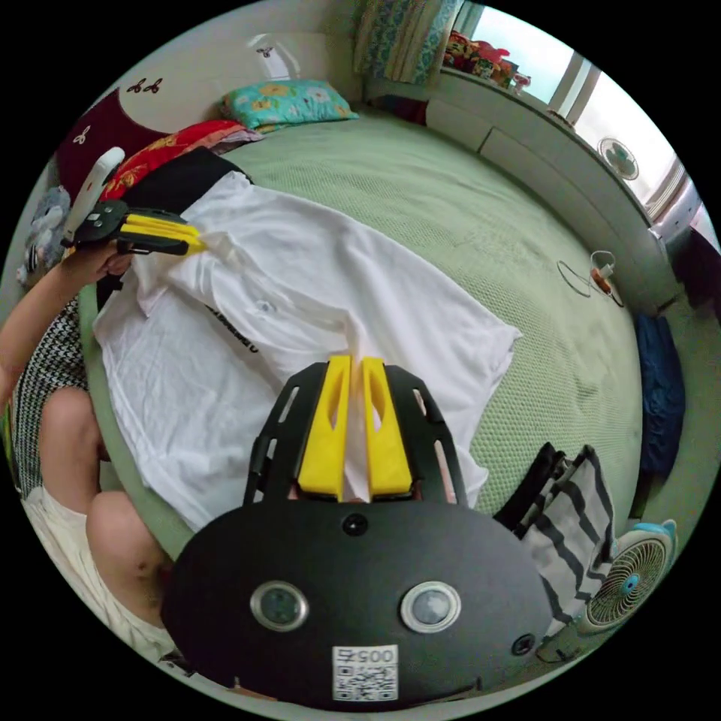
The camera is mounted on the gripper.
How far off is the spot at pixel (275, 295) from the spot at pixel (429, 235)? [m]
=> 0.272 m
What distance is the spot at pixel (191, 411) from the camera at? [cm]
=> 19.3 cm
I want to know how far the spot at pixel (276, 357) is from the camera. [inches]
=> 8.2 in
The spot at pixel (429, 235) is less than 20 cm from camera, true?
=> no
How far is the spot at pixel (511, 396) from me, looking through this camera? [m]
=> 0.240 m
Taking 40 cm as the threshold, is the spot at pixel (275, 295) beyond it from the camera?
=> no
